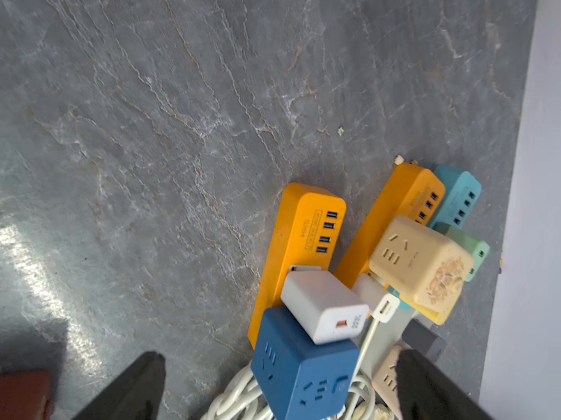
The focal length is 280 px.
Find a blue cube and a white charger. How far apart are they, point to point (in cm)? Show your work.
Blue cube: at (304, 376), depth ~ 19.0 cm
White charger: at (323, 307), depth ~ 19.5 cm
Offset across the image ~ 4.5 cm
Depth offset = 19.5 - 19.0 = 0.5 cm
Straight-line distance = sqrt(offset across the image**2 + depth offset**2) = sqrt(4.5**2 + 0.5**2) = 4.5 cm
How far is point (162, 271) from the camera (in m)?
0.225
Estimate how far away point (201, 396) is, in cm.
28.1
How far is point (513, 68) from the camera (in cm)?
32.4
